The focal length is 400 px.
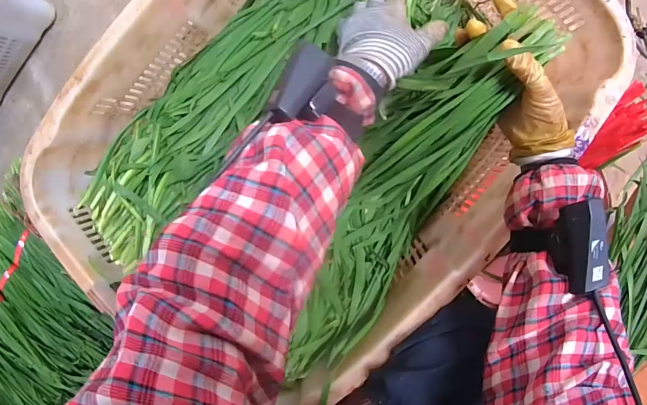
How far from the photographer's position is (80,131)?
0.43 meters

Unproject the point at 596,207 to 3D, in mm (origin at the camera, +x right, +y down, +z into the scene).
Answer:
(198, 11, 239)

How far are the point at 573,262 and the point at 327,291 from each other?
26.1 cm

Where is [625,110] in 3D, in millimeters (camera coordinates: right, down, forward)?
(419, -111, 419)

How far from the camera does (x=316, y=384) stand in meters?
0.42

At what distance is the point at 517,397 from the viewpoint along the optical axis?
0.24 m

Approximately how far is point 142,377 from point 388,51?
1.089ft

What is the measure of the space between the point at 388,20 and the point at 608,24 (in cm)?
26.9

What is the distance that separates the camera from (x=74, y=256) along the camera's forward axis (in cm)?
39.1

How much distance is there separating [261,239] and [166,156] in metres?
0.20

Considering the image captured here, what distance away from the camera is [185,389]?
0.624 feet

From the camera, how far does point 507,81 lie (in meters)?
0.31

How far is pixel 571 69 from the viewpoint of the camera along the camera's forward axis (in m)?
0.45

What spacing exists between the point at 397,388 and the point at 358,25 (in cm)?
36.6

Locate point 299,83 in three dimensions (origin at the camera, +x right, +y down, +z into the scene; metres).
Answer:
(-0.019, -0.093, 0.298)

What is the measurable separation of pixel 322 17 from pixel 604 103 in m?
0.34

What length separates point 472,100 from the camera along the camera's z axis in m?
0.33

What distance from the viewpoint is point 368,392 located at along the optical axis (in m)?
0.38
